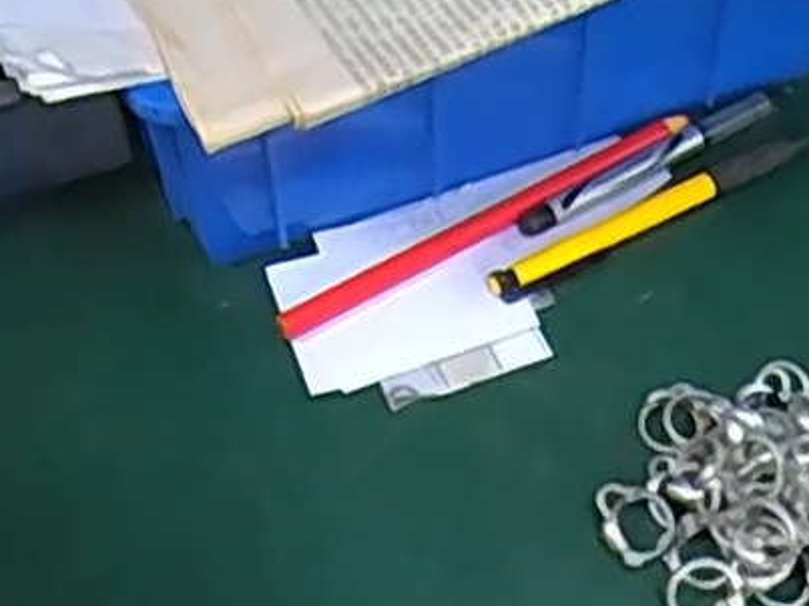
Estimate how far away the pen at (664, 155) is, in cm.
45.1
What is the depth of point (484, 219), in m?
0.424
